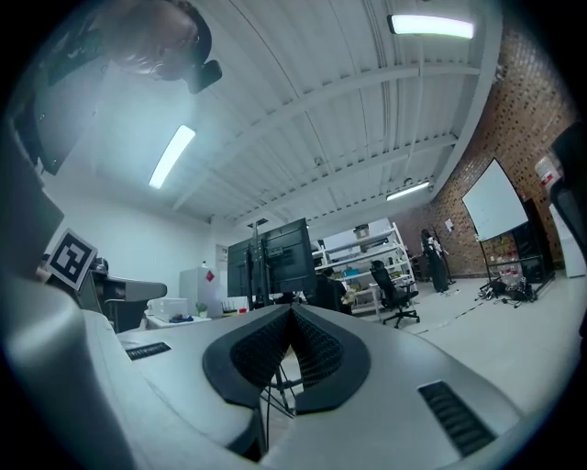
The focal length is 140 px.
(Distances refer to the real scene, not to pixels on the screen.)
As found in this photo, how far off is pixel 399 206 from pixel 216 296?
17.955 ft

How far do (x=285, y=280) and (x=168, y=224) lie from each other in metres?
2.826

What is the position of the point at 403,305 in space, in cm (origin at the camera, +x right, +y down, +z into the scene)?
(201.5, 127.7, 200.8)

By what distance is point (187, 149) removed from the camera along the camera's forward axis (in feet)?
5.312

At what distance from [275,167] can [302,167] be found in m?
0.505

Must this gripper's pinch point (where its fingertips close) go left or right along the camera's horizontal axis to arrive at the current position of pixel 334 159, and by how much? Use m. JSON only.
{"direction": "right", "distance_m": 0.785}

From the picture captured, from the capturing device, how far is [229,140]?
1726 millimetres

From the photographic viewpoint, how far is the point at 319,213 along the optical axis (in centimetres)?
430.6

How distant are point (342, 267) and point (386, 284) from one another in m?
2.326

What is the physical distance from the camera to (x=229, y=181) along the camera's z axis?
2.470 meters

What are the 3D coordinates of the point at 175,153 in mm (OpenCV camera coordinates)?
(-1428, -995, 1252)

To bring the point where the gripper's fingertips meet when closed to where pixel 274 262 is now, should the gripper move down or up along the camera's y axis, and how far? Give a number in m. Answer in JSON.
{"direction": "down", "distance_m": 0.245}

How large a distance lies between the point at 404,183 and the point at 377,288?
2.578 m

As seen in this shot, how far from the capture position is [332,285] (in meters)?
1.847

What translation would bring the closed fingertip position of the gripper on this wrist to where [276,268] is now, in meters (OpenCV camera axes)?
(-0.170, 0.299, 1.353)

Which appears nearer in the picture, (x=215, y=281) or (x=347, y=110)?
(x=347, y=110)

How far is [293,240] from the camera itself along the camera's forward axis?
1472 millimetres

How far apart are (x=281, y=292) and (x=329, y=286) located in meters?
0.841

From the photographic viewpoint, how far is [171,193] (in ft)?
7.531

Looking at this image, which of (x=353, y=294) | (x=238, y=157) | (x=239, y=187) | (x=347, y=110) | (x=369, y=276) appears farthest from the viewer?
(x=369, y=276)

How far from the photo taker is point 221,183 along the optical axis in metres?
2.462

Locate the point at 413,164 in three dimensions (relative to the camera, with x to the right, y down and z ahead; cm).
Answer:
(297.3, -175.3, 260.1)

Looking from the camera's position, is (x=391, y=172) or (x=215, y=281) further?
(x=391, y=172)

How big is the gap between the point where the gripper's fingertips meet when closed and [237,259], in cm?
188.9

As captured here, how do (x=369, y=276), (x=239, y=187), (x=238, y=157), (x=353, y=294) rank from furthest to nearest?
(x=369, y=276), (x=239, y=187), (x=353, y=294), (x=238, y=157)

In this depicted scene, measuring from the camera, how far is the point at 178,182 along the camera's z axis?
2.113 meters

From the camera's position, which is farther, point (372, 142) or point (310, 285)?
point (372, 142)
